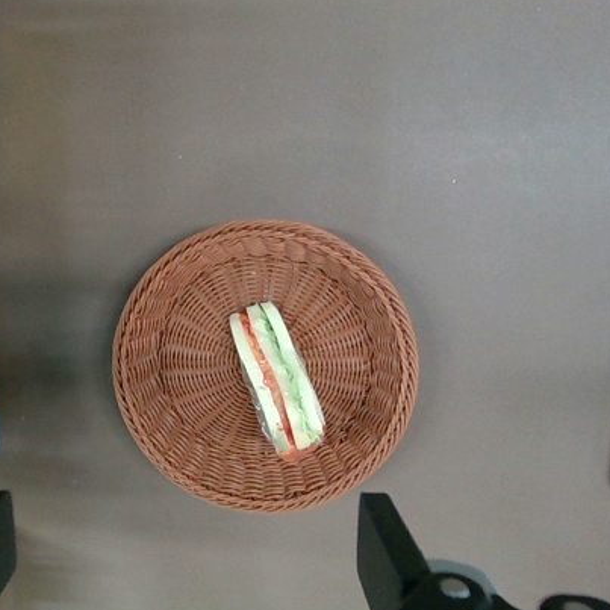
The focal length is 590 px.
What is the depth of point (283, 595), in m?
0.672
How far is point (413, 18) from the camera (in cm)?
53.9
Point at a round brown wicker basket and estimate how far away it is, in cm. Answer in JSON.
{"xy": [180, 389], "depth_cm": 62.0}
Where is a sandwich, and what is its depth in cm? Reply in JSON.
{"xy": [285, 400], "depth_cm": 53.7}
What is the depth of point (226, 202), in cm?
58.9
